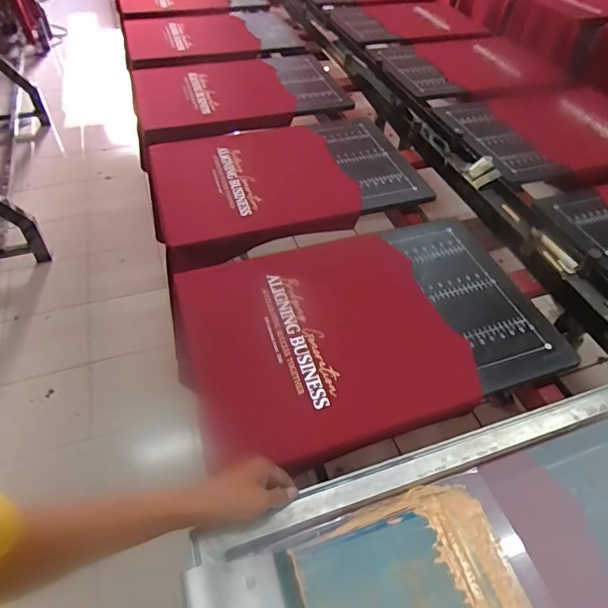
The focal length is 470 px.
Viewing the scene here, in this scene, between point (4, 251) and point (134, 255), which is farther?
point (134, 255)

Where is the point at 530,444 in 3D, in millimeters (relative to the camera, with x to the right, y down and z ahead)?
(314, 193, 644)

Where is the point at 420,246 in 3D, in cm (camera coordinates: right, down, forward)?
(23.4, -11.5, 92.0)

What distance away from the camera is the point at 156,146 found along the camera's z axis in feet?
3.69

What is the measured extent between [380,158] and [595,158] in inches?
24.00

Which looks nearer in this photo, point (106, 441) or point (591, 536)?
point (591, 536)

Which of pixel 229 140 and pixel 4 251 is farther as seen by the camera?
pixel 4 251

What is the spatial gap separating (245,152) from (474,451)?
842 millimetres

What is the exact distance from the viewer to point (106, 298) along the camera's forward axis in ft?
5.97

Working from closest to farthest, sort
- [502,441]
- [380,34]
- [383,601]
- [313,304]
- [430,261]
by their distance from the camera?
[383,601]
[502,441]
[313,304]
[430,261]
[380,34]

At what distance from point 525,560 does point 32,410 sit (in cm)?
148.5

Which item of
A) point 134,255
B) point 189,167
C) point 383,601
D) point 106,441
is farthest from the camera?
point 134,255

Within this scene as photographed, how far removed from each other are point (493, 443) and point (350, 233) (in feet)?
1.80

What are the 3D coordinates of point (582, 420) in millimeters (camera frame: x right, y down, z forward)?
(390, 162, 647)

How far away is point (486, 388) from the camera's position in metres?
0.72

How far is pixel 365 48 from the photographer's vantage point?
1.52 meters

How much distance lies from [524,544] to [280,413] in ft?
1.14

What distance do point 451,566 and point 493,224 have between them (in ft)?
2.26

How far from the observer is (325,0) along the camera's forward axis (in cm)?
207.8

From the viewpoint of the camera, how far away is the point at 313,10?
1700 millimetres

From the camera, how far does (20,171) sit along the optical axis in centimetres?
248.2

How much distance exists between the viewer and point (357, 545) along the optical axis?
1.857 ft

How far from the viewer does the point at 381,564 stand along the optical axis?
0.56 metres
